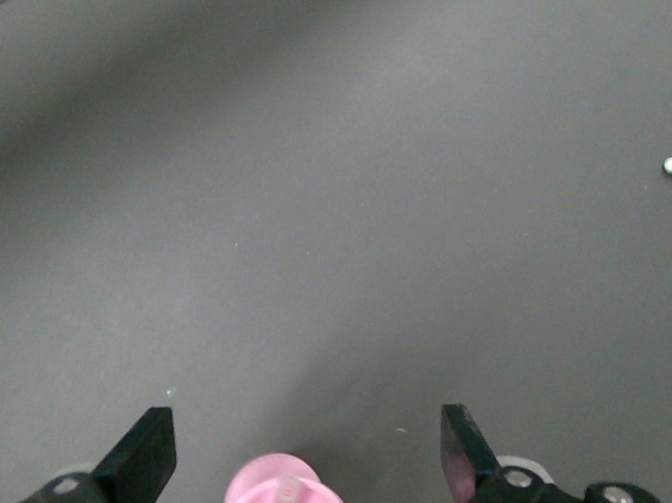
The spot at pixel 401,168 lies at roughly 0.468 m from the camera.
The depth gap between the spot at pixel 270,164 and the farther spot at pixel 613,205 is 0.073 m.
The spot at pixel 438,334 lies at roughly 0.437 m from the camera.
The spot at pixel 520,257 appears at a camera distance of 0.474 m.
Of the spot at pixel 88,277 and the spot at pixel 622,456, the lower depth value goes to the spot at pixel 88,277.
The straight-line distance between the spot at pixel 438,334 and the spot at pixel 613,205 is 0.262 m.
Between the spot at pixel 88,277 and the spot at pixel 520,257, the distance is 0.408 m.
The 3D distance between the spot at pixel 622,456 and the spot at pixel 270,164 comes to 0.449 m.
